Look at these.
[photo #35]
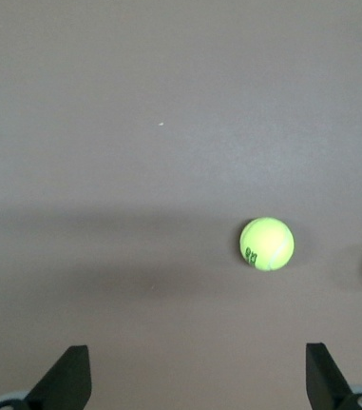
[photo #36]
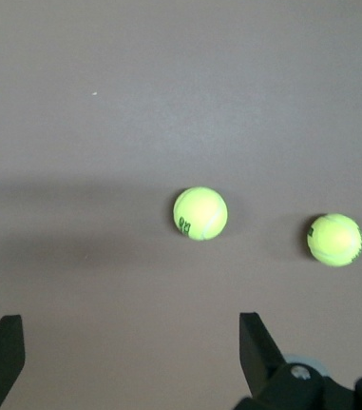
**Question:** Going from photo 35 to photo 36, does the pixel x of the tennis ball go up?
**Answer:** no

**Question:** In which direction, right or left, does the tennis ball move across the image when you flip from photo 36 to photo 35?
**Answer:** right

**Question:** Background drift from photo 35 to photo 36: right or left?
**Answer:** left

